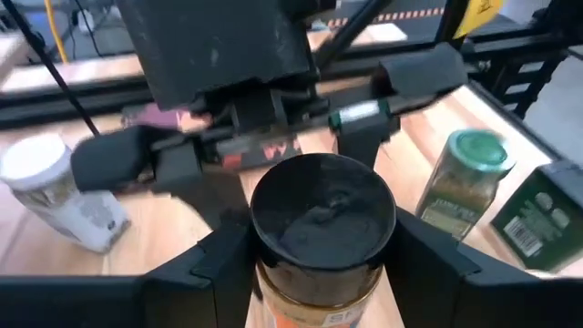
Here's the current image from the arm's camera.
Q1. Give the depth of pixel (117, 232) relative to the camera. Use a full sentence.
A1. From the lens, pixel (117, 232) is about 10.8 in away.

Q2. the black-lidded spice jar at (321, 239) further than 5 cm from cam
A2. Yes.

